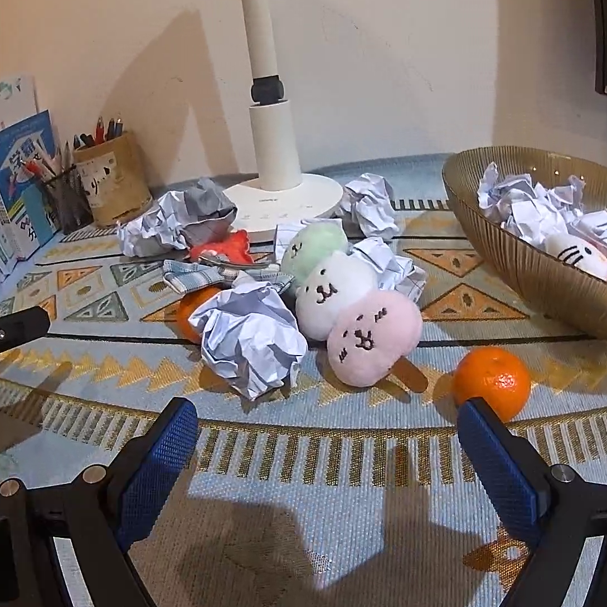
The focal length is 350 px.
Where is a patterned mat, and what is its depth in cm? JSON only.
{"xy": [377, 469], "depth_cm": 14.4}
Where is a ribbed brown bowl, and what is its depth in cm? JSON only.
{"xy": [572, 296], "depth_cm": 14.6}
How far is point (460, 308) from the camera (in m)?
0.223
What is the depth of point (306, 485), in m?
0.141
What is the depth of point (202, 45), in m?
0.329
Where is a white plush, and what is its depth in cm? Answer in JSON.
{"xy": [334, 293], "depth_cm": 18.5}
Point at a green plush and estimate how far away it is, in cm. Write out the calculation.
Position in the image: (313, 244)
Edges: (282, 273), (340, 227)
Span in pixels = √((340 − 282)² + (273 − 227)²) = 74 px
Actual span ≈ 4.6 cm
Depth = focal length × actual span / span in pixels = 350 × 4.6 / 74 = 21.8 cm
